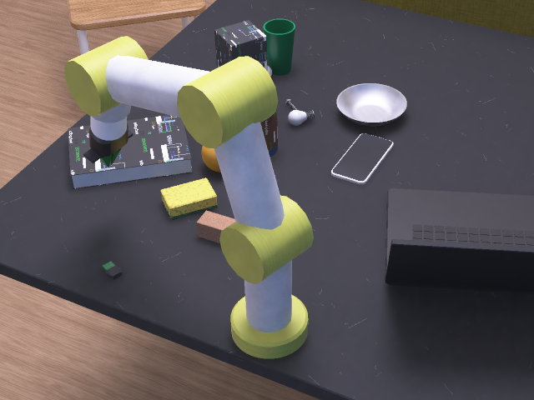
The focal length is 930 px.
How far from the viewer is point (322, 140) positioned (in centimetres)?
182.3

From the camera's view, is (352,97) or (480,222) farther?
(352,97)

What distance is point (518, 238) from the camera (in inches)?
61.92

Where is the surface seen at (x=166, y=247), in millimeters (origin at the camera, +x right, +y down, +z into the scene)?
(-173, 81, 1597)

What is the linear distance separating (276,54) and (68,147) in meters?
0.480

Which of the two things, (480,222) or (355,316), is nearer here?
(355,316)

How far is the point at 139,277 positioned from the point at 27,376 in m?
1.046

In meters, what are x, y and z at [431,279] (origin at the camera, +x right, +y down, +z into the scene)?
(0.260, 0.126, 1.465)

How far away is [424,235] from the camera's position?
5.200ft

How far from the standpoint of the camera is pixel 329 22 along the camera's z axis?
7.145ft

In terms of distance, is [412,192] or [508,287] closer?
[508,287]

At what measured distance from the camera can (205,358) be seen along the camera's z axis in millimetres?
2473

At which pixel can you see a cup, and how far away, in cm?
(279, 45), 195.1 cm

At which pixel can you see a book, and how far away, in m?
(138, 158), 1.737 m

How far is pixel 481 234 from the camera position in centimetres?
158.3

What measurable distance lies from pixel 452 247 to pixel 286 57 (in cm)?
80.5

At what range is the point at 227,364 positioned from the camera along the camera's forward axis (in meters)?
2.455

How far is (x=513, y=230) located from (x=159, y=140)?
2.217 feet

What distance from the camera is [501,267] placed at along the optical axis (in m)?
1.370
